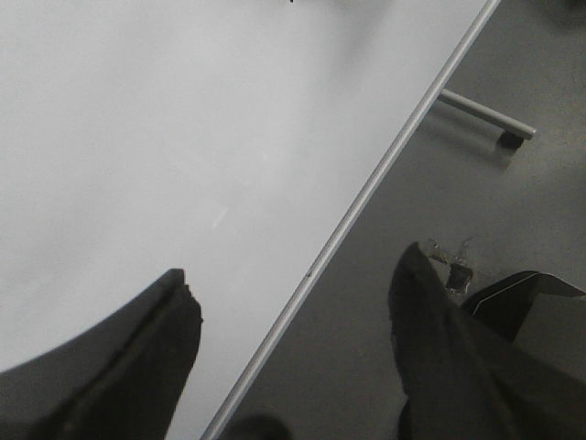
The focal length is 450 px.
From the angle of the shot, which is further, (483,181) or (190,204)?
(483,181)

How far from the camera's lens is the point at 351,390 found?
1014 millimetres

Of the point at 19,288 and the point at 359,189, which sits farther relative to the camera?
the point at 359,189

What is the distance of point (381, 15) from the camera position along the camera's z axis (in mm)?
421

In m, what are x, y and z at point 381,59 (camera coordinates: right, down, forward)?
(0.084, -0.135, 0.435)

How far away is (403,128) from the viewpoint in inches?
18.92

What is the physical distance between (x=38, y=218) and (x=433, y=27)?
1.336ft

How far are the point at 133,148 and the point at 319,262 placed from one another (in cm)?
21.5

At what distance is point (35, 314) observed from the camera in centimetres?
29.3

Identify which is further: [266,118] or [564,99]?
[564,99]

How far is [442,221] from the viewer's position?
1.126 m

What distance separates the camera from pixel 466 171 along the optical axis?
1162mm

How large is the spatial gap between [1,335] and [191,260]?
0.130m

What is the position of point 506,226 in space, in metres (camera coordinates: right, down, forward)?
(0.518, 0.066, 1.099)

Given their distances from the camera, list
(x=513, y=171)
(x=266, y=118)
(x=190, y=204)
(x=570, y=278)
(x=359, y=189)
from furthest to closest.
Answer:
(x=513, y=171), (x=570, y=278), (x=359, y=189), (x=266, y=118), (x=190, y=204)

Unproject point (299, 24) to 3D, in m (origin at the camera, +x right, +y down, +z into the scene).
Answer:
(0.005, -0.143, 0.368)

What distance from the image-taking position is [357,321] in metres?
1.066

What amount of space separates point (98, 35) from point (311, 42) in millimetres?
172

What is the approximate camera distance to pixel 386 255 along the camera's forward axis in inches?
43.81

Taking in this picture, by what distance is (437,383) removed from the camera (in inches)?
3.52

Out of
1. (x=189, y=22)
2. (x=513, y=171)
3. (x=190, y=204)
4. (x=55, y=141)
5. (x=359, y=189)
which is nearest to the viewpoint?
(x=55, y=141)

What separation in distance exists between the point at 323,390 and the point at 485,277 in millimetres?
460

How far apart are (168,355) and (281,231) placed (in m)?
0.311
